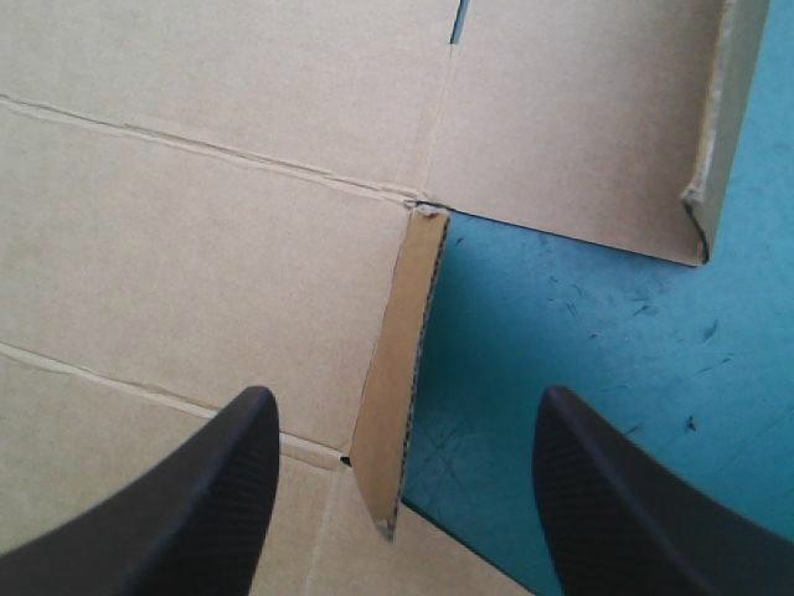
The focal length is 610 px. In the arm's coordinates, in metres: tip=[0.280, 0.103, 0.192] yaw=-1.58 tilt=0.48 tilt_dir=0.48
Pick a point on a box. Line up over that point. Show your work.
Box: at (232, 180)
Spot straight below the gripper: (466, 374)
Offset right in the picture ≈ -0.094 m
Offset up in the picture ≈ 0.073 m
Picture right, in the arm's axes = (cos(yaw), sin(yaw)) = (cos(-1.58), sin(-1.58)) = (-0.009, -1.000)
Picture up, in the arm's axes = (-sin(yaw), cos(yaw)) = (1.000, -0.009)
Move = offset right × picture right + offset up × picture up = -0.094 × (-0.009, -1.000) + 0.073 × (1.000, -0.009) = (0.074, 0.093) m
Target = tip + move = (0.280, 0.103) + (0.074, 0.093) = (0.354, 0.196) m
Distance to move = √(0.074² + 0.093²) = 0.119 m
Lined up before moving (within 0.02 m)? 0.119 ≥ 0.02, so no
